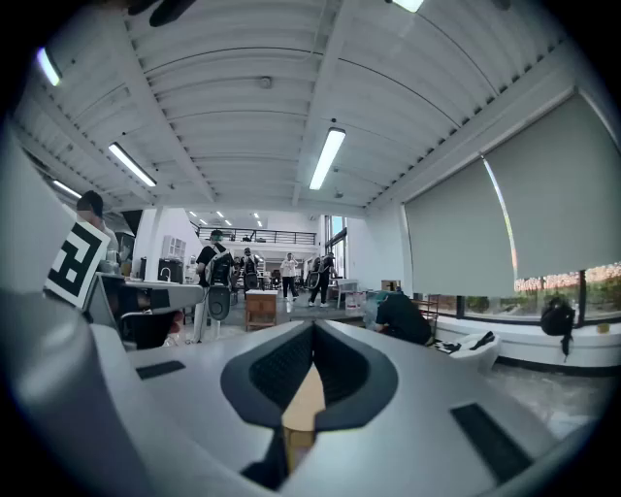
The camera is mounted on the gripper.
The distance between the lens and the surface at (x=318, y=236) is 5.11 m.
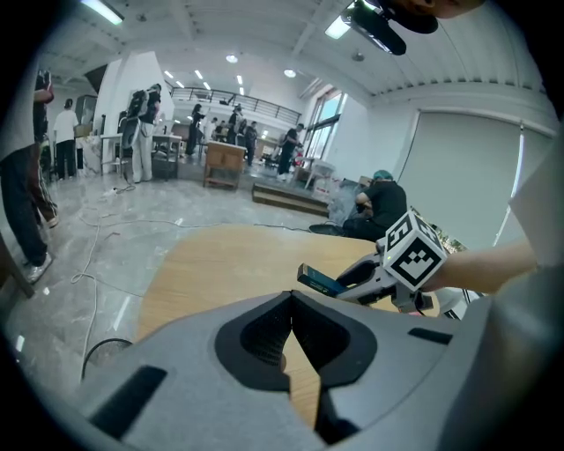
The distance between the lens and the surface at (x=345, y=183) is 2.07 m.
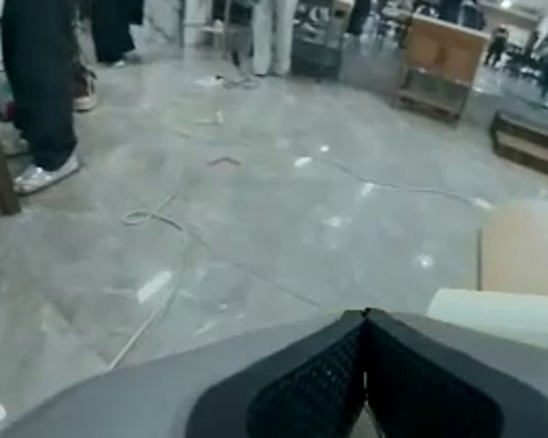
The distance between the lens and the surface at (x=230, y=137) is 1.45 m.
